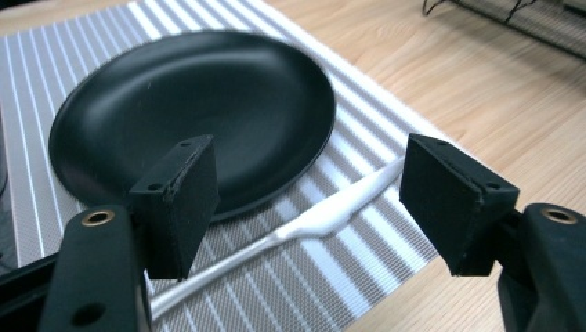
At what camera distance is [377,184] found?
21.1cm

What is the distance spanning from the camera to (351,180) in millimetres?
219

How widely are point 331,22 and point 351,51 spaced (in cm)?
6.5

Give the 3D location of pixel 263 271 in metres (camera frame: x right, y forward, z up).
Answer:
(-0.018, 0.180, -0.063)

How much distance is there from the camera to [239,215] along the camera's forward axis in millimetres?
203

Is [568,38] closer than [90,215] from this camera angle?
No

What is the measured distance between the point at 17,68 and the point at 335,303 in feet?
1.262

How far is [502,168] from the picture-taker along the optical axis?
224 millimetres

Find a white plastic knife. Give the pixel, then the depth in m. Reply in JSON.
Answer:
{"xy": [311, 222], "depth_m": 0.194}

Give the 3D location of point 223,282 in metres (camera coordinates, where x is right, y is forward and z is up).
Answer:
(-0.041, 0.176, -0.069)

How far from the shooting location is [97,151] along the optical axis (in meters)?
0.224

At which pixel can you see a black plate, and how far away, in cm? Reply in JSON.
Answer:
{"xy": [192, 109], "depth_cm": 25.9}

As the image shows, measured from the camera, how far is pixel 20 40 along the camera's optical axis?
13.45 inches

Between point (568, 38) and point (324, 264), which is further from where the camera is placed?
point (568, 38)

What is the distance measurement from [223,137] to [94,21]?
0.901 feet

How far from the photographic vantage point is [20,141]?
24.7cm

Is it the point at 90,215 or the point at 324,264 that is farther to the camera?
the point at 324,264

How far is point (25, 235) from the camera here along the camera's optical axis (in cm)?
19.6

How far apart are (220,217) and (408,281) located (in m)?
0.116
